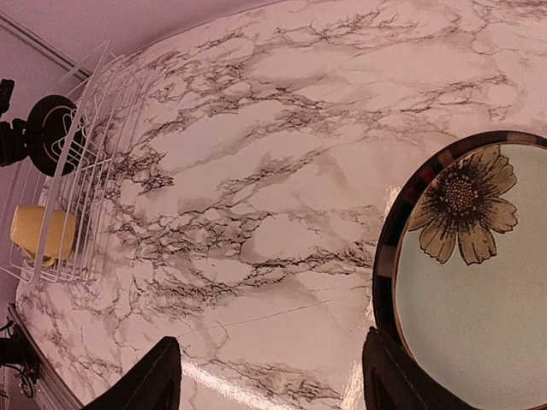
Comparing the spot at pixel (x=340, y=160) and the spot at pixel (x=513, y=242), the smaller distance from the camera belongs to the spot at pixel (x=513, y=242).
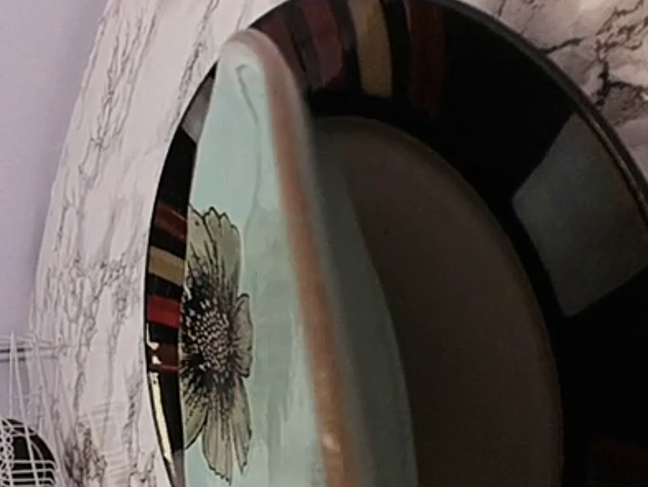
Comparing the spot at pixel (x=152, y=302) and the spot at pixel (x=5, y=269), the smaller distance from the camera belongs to the spot at pixel (x=152, y=302).
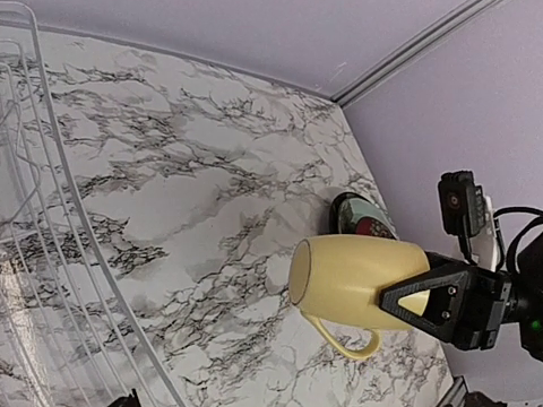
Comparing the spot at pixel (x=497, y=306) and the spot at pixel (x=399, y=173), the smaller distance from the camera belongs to the spot at pixel (x=497, y=306).
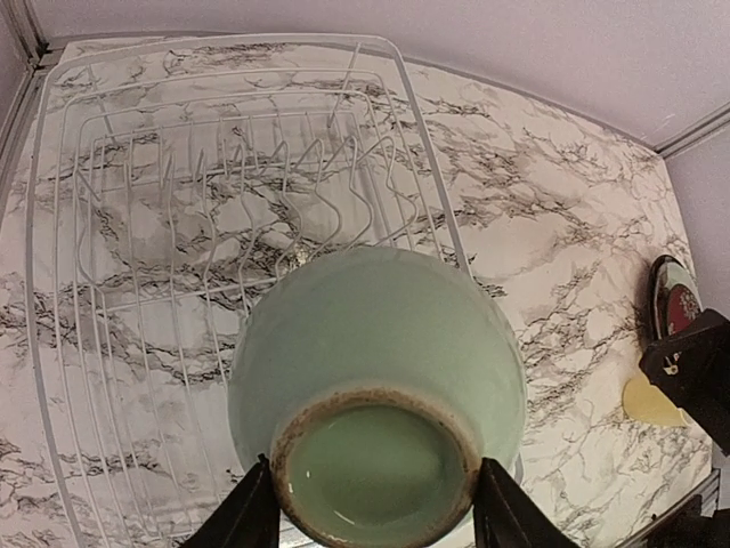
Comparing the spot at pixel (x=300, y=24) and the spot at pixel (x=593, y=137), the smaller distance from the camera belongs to the spot at pixel (x=300, y=24).
